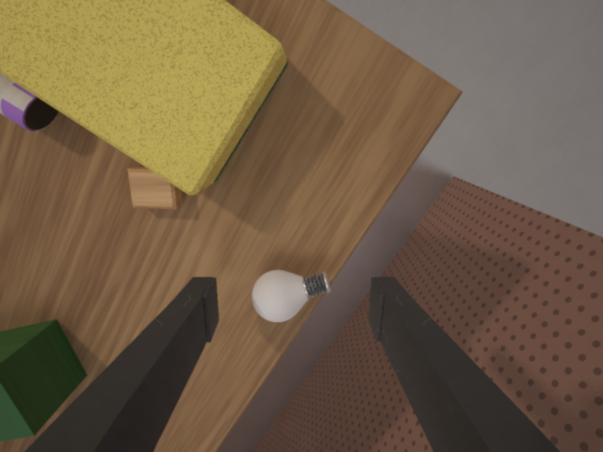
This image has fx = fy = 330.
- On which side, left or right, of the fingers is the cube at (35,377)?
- Left
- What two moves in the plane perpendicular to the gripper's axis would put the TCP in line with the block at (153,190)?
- Left: 6.9 centimeters / up: 4.9 centimeters
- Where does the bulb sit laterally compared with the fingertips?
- Left: 0.4 centimeters
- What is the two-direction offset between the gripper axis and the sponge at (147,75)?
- Left: 5.6 centimeters / up: 9.9 centimeters
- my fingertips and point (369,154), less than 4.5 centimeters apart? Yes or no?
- No
